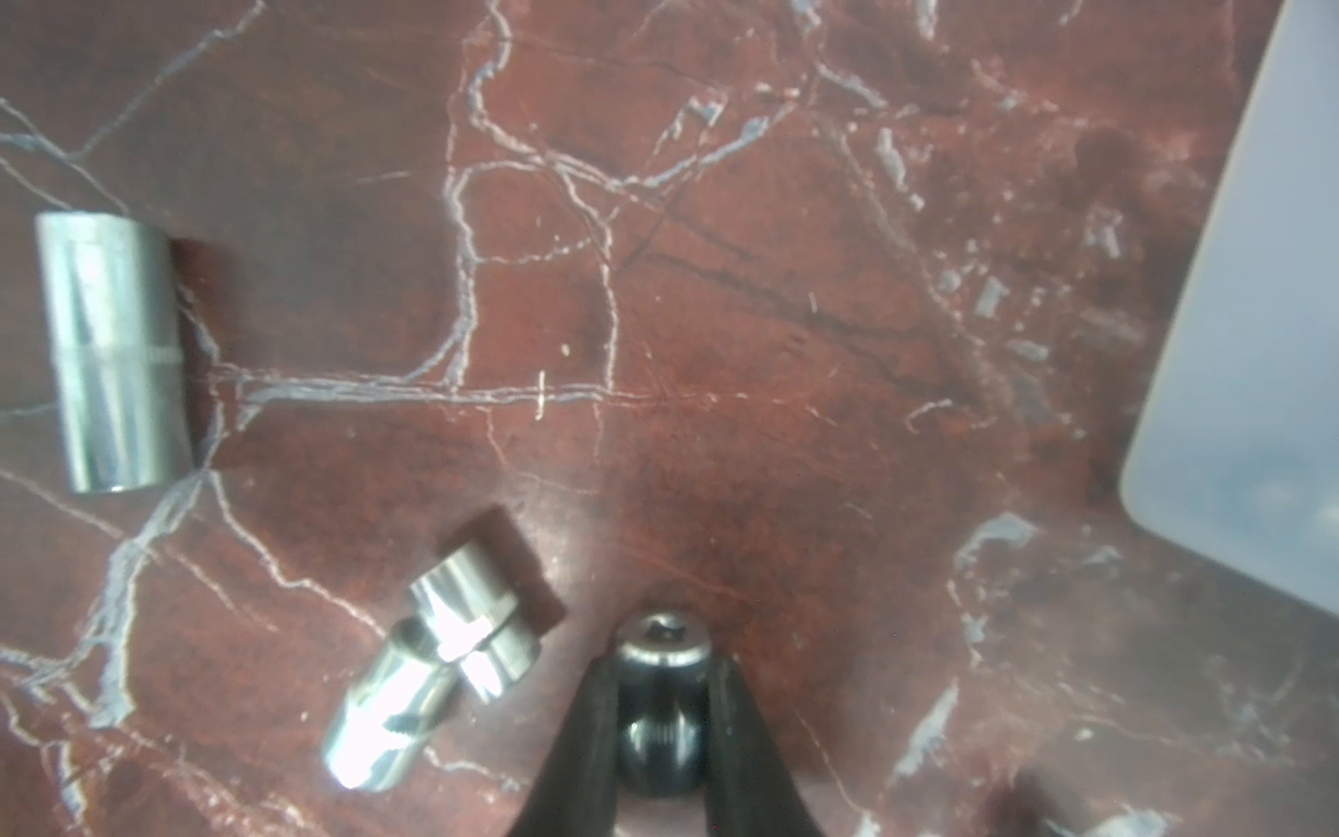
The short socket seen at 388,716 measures 17 millimetres across.
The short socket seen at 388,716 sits 87 millimetres from the camera.
